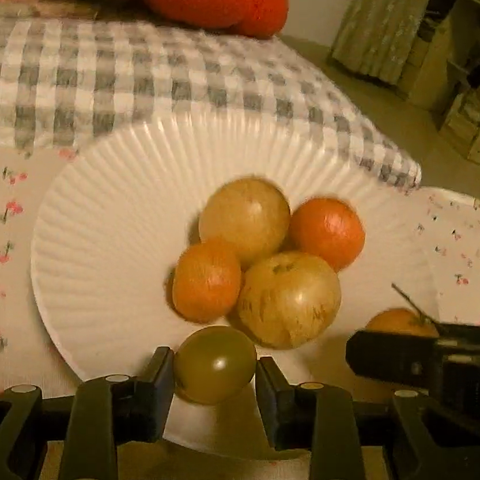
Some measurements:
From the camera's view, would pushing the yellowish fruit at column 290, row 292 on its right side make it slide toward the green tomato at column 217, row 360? yes
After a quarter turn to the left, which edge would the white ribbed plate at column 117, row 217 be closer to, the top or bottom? bottom
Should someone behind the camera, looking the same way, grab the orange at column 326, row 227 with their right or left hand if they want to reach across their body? left
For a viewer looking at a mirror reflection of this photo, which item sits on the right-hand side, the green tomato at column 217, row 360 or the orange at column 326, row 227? the green tomato
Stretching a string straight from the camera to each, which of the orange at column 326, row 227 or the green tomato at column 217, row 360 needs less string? the green tomato
